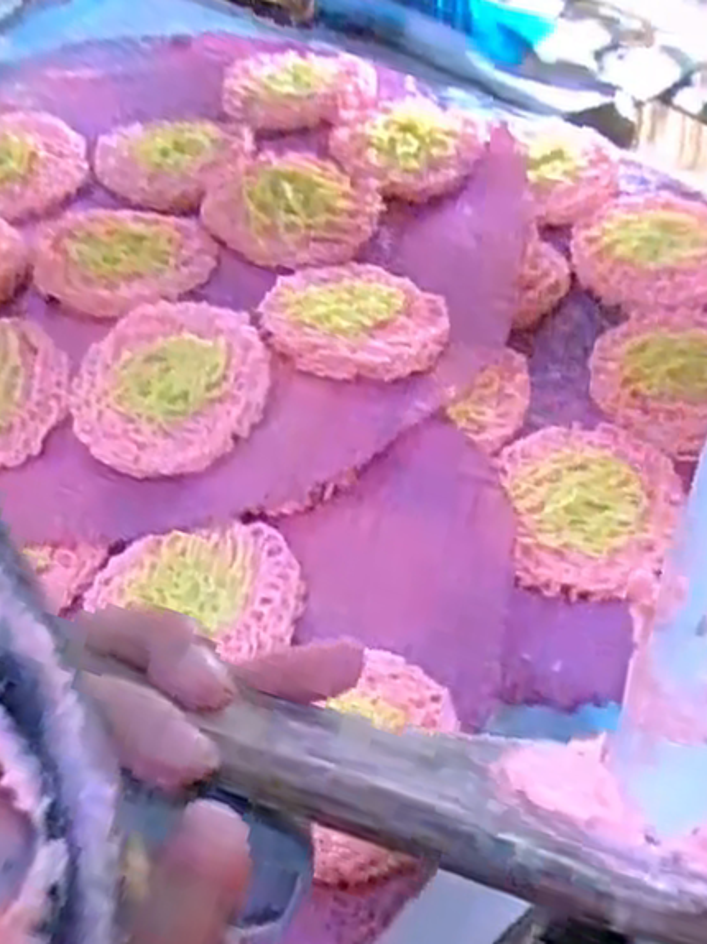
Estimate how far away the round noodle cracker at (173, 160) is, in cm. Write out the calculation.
Endpoints: (94, 149), (254, 149)
Actual size ≈ 8.0 cm
Size in pixels = 254 − 94 = 160 px
Focal length ≈ 1220 px
Distance = focal length × actual size / size in pixels = 1220 × 8.0 / 160 = 61.0 cm
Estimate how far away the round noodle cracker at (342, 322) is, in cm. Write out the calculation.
Endpoints: (258, 319), (450, 324)
Actual size ≈ 8.1 cm
Size in pixels = √((450 − 258)² + (324 − 319)²) = 192 px
Distance = focal length × actual size / size in pixels = 1220 × 8.1 / 192 = 51.5 cm
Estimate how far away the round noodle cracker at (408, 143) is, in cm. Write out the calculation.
Endpoints: (328, 149), (485, 149)
Actual size ≈ 7.9 cm
Size in pixels = 485 − 328 = 157 px
Distance = focal length × actual size / size in pixels = 1220 × 7.9 / 157 = 61.4 cm
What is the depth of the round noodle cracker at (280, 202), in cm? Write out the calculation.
Endpoints: (199, 209), (383, 209)
Actual size ≈ 8.6 cm
Size in pixels = 383 − 199 = 184 px
Distance = focal length × actual size / size in pixels = 1220 × 8.6 / 184 = 57.0 cm
